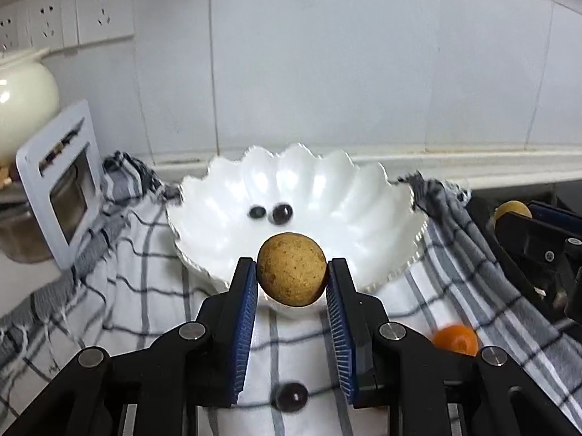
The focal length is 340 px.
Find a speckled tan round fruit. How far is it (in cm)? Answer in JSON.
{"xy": [291, 271], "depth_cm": 11.2}
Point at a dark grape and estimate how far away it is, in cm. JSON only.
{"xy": [290, 395], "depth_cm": 22.6}
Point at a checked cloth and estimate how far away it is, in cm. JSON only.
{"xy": [85, 325], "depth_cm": 28.0}
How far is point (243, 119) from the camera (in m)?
0.49
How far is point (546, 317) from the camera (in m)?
0.25
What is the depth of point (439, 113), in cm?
52.0
